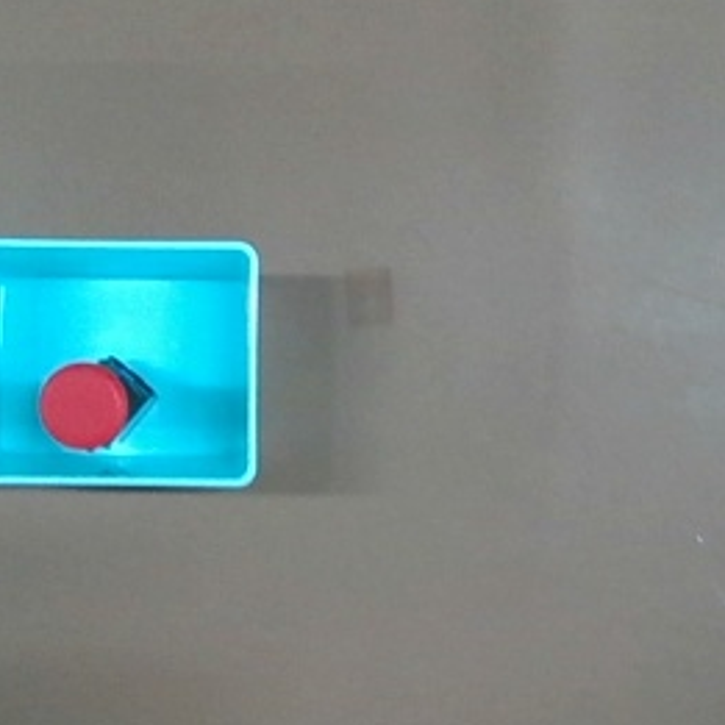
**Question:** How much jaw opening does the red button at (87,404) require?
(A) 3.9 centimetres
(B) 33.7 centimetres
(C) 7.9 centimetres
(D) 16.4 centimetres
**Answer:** (A) 3.9 centimetres

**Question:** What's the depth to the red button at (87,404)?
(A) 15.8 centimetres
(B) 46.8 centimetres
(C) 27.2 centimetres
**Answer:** (B) 46.8 centimetres

